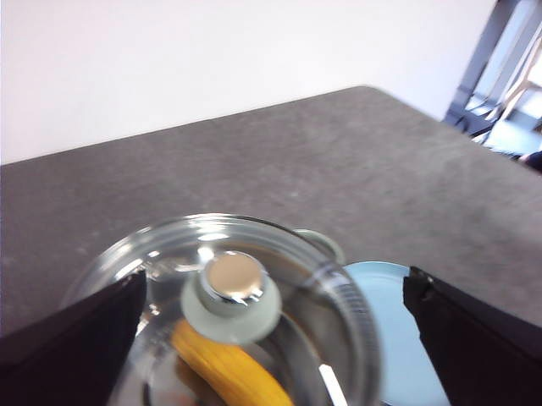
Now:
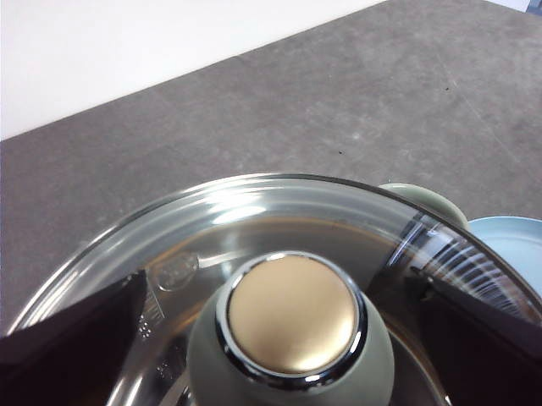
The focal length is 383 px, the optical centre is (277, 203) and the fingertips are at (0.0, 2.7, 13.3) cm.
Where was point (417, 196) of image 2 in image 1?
[316, 238]
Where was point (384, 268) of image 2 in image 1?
[299, 284]
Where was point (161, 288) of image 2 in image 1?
[153, 279]
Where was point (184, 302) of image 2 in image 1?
[165, 293]
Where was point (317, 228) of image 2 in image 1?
[259, 253]
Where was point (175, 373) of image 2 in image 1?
[162, 324]
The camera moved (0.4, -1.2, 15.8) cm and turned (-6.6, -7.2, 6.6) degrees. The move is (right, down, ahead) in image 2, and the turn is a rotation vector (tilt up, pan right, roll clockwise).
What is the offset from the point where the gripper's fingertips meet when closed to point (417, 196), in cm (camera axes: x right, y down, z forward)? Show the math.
Same point in image 1: (316, 238)
Lens distortion: small
With the camera's turn undone = (316, 238) rotated by (6.6, 7.2, -6.6) degrees = (367, 186)
Disparity in x = 367 - 417 = -50 px
Pixels from centre = 367 - 277 = 90 px
Depth = (focal length * move right - pixels from centre * move ahead) / disparity = (383 * 0.4 - 90 * 15.8) / (-50) = (153.2 - 1422) / (-50) = -1268.8 / (-50) = 25.4 cm
Right of the camera = (x - centre x) * depth / focal length = (417 - 277) * 25.4 / 383 = 9.3 cm
Down from the camera = (y - centre y) * depth / focal length = (196 - 203) * 25.4 / 383 = -0.5 cm
Offset = (right, down, depth) - fingertips = (9.3, -0.5, 25.4) - (0.0, 2.7, 13.3) = (9.3, -3.2, 12.1) cm
Between the fingers? no
